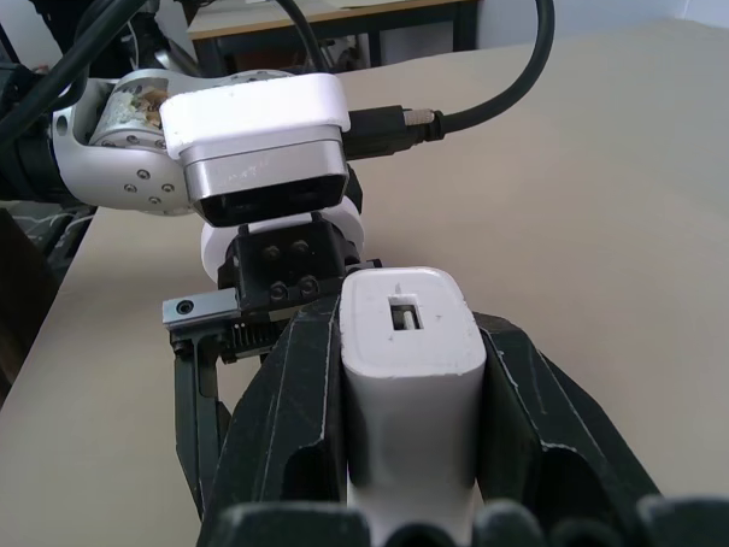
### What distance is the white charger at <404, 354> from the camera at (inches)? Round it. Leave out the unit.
3

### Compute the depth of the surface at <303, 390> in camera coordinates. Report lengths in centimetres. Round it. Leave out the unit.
6

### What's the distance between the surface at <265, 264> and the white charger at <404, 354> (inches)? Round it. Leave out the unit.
4

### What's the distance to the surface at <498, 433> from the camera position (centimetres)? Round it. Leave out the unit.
7

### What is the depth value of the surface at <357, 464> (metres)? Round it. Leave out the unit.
0.08

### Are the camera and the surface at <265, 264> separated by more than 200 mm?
nope

